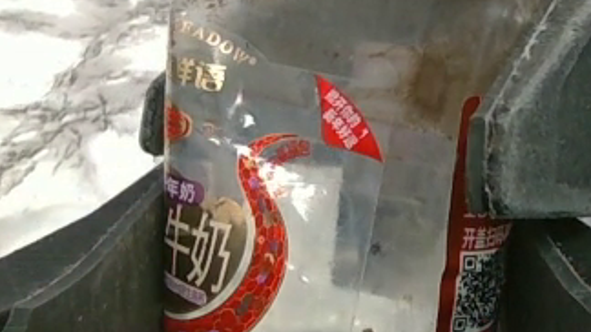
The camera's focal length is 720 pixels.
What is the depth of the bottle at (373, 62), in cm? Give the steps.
Physical span: about 5.1 cm
Endpoints: (170, 51), (498, 70)
Span in the image = sqrt((498 - 170)^2 + (70 - 51)^2) = 329 px
Distance from the camera = focal length * physical span / span in the image = 720 * 5.1 / 329 = 11.2 cm
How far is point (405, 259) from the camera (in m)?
0.11
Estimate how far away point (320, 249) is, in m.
0.11
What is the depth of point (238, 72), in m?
0.11
